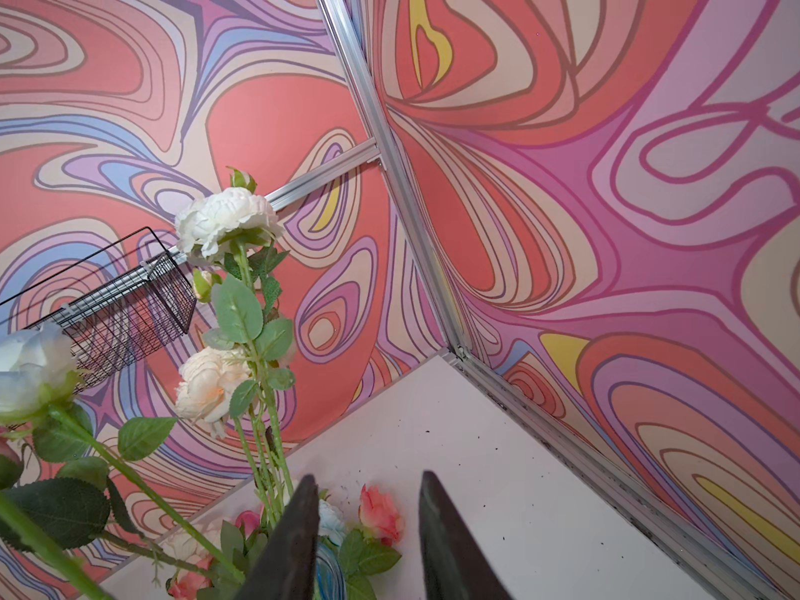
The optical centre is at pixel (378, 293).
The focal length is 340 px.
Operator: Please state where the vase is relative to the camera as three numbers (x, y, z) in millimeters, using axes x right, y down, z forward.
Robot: -31, 212, 272
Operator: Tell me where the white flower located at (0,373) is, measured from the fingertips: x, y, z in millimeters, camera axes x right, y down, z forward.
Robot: -243, -4, 131
